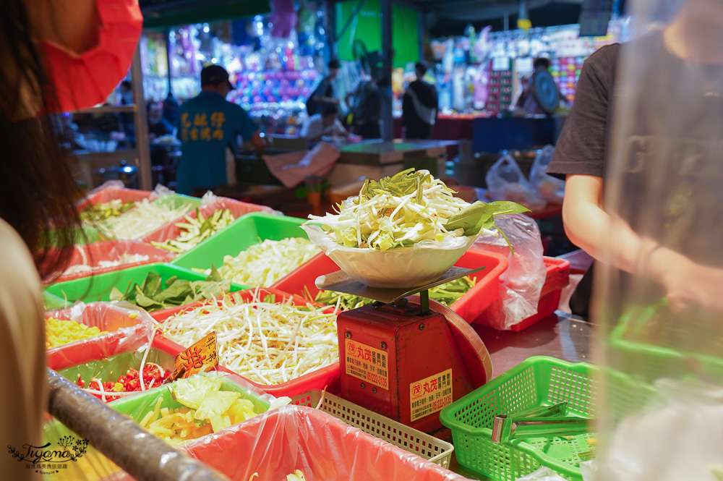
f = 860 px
Looking at this photo, what's the depth of the green plastic tray at (x=118, y=281)?
1: 157 centimetres
2: 75 centimetres
3: 330 centimetres
1: 157 centimetres
Looking at this photo, what's the depth of the white bowl of shredded cabbage?
1: 97 centimetres
2: 45 centimetres
1: 97 centimetres
Looking at this photo, what's the depth of pixel (x=656, y=34)?
1: 89 centimetres
2: 55 centimetres
2: 55 centimetres
Looking at this photo, what's the depth of pixel (x=714, y=294)?
1: 55 centimetres
2: 35 centimetres
1: 55 centimetres
